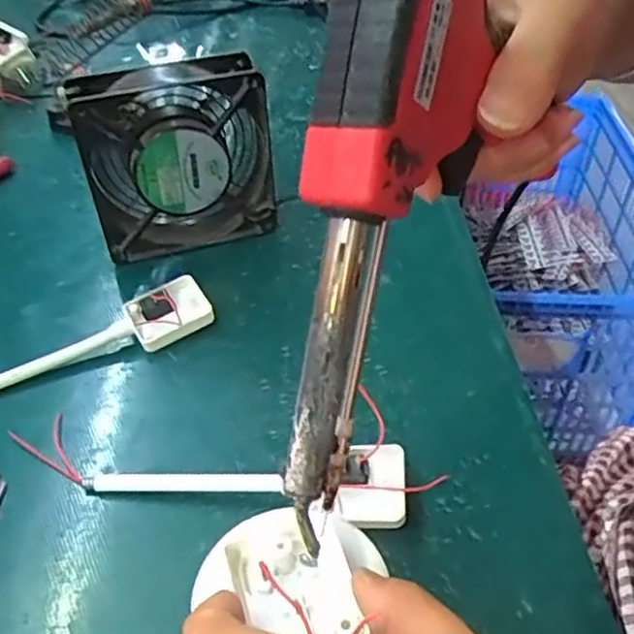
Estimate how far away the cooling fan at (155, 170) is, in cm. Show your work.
Opposite edges: (82, 168), (270, 129)
True size ≈ 13.0 cm
Size in the image = √((270 - 82)² + (168 - 129)²) = 192 px
Focal length ≈ 670 px
Depth = focal length · true size / size in the image = 670 · 13.0 / 192 = 45.4 cm
